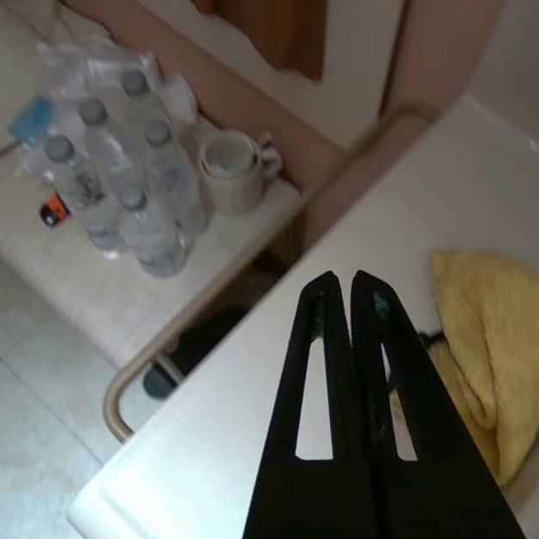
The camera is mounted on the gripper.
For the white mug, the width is 12.9cm.
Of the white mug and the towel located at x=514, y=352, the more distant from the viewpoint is the white mug.
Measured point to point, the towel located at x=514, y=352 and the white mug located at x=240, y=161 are 60.2cm apart.
